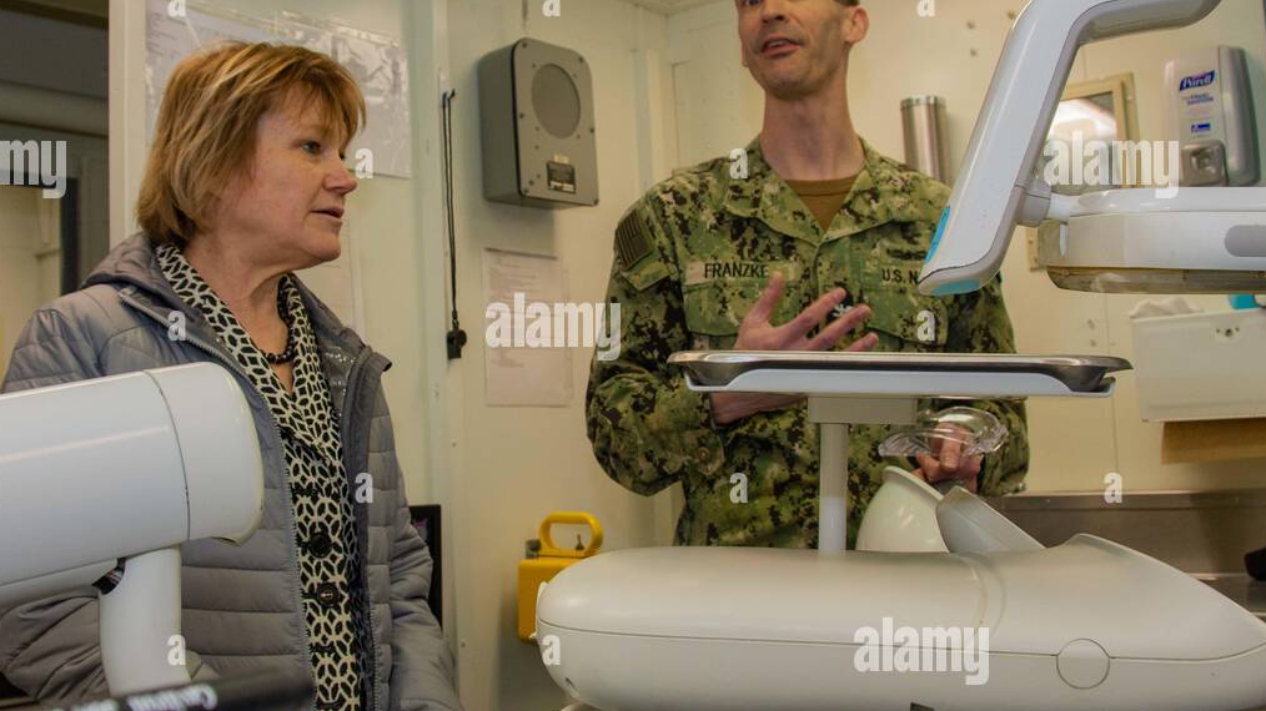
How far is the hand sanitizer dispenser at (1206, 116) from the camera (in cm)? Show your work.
Edge pixels: (1205, 50), (1225, 185)
Physical size ≈ 31.5 cm
Apparent size = sqrt((1225 - 1205)^2 + (185 - 50)^2) = 136 px
Focal length ≈ 1210 px
Distance = focal length * physical size / apparent size = 1210 * 31.5 / 136 = 280.3 cm
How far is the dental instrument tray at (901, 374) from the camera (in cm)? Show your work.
Edge pixels: (670, 365), (1131, 368)
Physical size ≈ 27.4 cm
Apparent size = sqrt((1131 - 670)^2 + (368 - 365)^2) = 461 px
Distance = focal length * physical size / apparent size = 1210 * 27.4 / 461 = 71.9 cm
